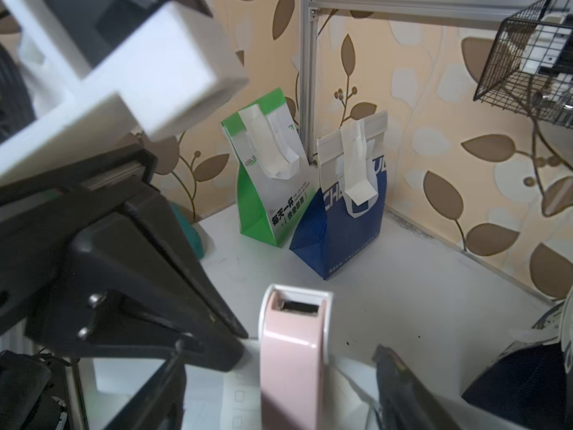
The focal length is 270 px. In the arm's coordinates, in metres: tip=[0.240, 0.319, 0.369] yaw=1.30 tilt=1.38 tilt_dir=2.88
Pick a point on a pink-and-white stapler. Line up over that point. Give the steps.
Pink-and-white stapler: at (293, 366)
Spot straight below the gripper: (280, 387)
Error right in the image ≈ 0.005 m
Error up in the image ≈ 0.004 m
Image right, in the arm's axes = (cos(yaw), sin(yaw)) = (cos(1.30), sin(1.30)) = (0.267, 0.964)
Image up, in the arm's axes = (-sin(yaw), cos(yaw)) = (-0.964, 0.267)
Move = error right × image right + error up × image up = 0.005 × (0.267, 0.964) + 0.004 × (-0.964, 0.267) = (-0.003, 0.006) m
New position = tip + move = (0.240, 0.319) + (-0.003, 0.006) = (0.237, 0.325) m
Length of the move = √((-0.003)² + 0.006²) = 0.007 m
Lined up before moving (within 0.02 m)? 0.007 < 0.02, so yes
